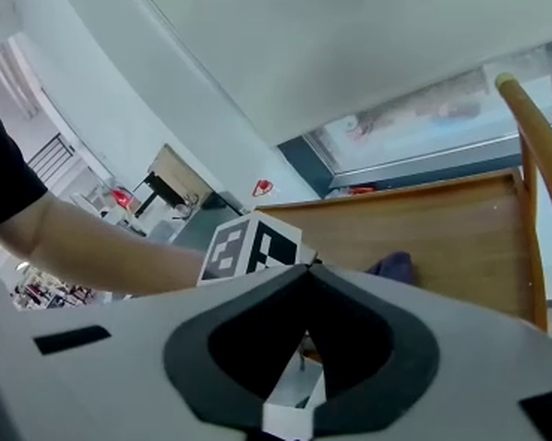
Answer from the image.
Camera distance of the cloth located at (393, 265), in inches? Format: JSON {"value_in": 10.7}
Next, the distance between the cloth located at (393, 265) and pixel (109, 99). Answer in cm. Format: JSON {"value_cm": 105.1}
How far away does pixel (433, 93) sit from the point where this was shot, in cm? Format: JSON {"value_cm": 61.8}
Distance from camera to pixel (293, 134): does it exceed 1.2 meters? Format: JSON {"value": false}
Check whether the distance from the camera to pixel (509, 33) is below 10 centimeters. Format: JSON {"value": false}
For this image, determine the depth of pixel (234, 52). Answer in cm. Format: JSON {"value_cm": 50.2}
